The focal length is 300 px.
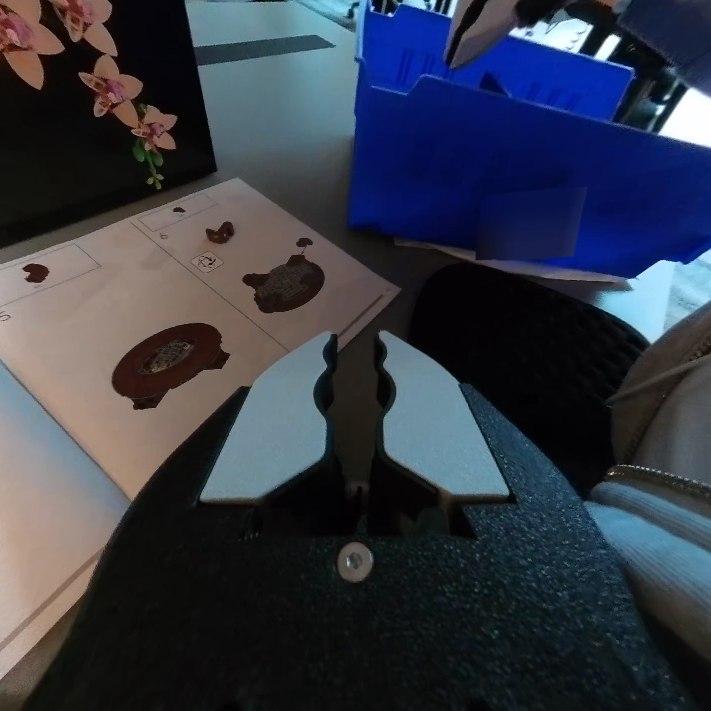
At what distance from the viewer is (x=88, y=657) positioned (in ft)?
0.14

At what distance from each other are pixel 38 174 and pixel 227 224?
0.10 meters

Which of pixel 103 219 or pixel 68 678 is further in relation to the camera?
pixel 103 219

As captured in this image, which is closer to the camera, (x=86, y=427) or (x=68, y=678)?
(x=68, y=678)

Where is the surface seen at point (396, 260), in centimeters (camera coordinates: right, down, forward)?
(3.3, -7.7, 24.2)

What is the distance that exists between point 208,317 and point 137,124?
13.4 centimetres

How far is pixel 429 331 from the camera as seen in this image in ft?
0.64

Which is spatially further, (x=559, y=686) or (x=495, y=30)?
(x=495, y=30)

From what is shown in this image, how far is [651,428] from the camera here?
0.15 m

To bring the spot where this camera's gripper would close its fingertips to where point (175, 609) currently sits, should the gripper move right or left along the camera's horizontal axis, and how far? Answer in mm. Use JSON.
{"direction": "left", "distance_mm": 27}

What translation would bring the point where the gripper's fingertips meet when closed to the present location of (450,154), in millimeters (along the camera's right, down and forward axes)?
(59, -116, 40)

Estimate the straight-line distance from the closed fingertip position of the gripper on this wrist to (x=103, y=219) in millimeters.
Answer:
202

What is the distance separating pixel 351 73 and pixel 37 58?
0.42m

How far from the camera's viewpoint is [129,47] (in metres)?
0.17

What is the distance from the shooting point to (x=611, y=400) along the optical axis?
17.9 cm

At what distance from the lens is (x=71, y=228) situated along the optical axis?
0.20m

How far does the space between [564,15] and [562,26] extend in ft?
1.63

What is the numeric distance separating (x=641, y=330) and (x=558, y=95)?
255 mm

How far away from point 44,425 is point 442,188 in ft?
0.85

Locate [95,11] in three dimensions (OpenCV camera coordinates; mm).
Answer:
(-129, -171, 148)

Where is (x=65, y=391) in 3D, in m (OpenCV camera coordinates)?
(-0.141, 0.018, 0.145)

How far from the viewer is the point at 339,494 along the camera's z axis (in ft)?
0.48

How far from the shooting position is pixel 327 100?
373mm

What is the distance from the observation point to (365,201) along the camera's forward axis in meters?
0.22

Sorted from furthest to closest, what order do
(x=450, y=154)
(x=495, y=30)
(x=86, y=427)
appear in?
(x=495, y=30) → (x=450, y=154) → (x=86, y=427)

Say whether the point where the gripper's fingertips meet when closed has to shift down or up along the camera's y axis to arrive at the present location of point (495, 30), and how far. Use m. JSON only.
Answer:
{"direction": "up", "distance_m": 0.247}

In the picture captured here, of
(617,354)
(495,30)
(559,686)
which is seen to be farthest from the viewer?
(495,30)
